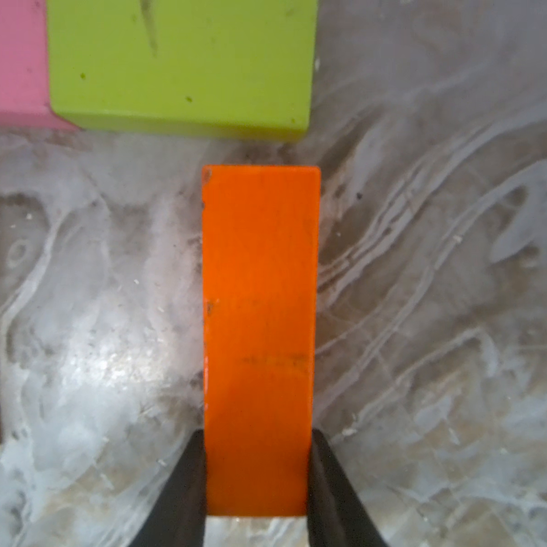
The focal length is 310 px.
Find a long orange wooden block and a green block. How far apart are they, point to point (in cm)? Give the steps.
Long orange wooden block: at (260, 202), depth: about 7.5 cm
Green block: at (187, 67), depth: about 6.9 cm
Offset across the image: about 3.2 cm
Depth offset = 7.5 - 6.9 = 0.6 cm
Straight-line distance = sqrt(offset across the image^2 + depth offset^2) = sqrt(3.2^2 + 0.6^2) = 3.3 cm
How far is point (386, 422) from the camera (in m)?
0.10
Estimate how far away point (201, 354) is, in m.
0.10
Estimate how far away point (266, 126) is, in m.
0.07
